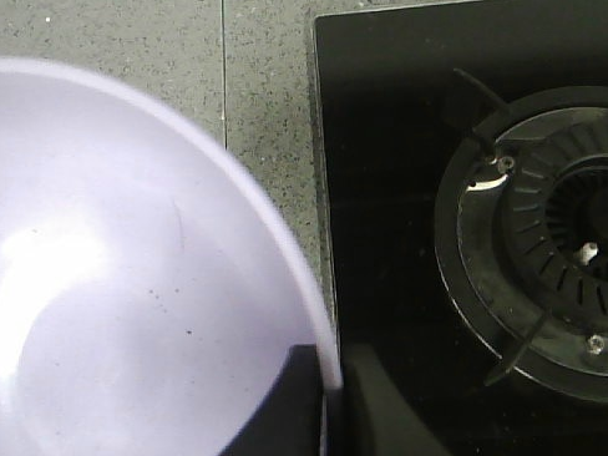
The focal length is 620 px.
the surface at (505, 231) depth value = 31.1 cm.
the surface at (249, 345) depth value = 13.9 cm.
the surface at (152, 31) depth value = 42.9 cm.
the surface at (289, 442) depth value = 8.1 cm.
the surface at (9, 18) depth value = 44.4 cm.
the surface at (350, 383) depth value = 9.9 cm.
